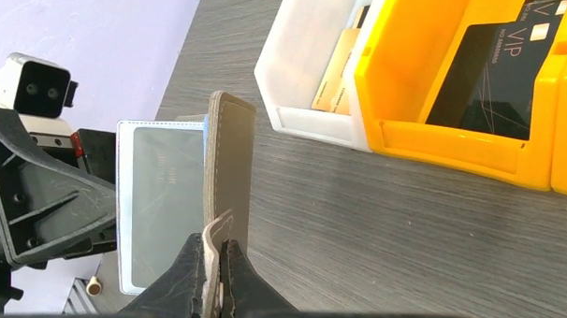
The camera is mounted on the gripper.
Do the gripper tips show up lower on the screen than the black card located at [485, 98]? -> yes
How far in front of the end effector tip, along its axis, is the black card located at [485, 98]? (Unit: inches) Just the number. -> 6
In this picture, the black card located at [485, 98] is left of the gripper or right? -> right
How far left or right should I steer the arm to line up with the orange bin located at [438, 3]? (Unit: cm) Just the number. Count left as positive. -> -16
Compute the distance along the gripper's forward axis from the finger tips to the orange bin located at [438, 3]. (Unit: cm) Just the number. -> 22
